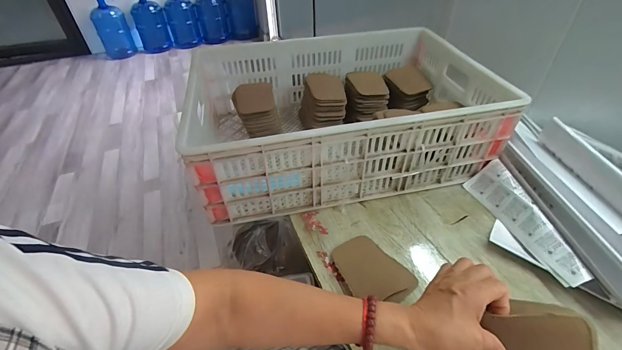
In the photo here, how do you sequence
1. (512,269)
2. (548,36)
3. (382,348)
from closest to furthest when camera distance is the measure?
(382,348) → (512,269) → (548,36)

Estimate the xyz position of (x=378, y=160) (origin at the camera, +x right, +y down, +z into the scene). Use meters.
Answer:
(0.123, -0.027, 0.559)

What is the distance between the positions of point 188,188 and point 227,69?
32.66 inches

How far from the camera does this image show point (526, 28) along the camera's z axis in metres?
1.009

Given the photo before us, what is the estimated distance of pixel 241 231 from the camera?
1.002 metres

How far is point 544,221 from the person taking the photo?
518 millimetres

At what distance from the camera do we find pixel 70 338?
0.629ft

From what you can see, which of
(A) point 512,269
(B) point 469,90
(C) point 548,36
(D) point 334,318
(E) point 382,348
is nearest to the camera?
(D) point 334,318

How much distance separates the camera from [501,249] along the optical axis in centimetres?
52.8

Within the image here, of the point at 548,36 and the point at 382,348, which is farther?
the point at 548,36

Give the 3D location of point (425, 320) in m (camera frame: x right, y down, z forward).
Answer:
(0.116, 0.147, 0.310)

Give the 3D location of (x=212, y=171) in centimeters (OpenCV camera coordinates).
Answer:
(-15.9, -0.6, 49.4)

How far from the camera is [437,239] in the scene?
0.551 m

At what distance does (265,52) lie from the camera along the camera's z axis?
810mm

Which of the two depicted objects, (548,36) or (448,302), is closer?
(448,302)

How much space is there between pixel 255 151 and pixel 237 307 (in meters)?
0.243

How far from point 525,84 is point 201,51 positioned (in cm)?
108.6

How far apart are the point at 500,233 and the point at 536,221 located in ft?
0.190

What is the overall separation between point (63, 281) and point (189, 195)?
53.84 inches

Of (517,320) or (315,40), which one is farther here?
(315,40)

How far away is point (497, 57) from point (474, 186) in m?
0.735

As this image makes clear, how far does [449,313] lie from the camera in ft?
1.009

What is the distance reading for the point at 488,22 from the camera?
1.036 meters
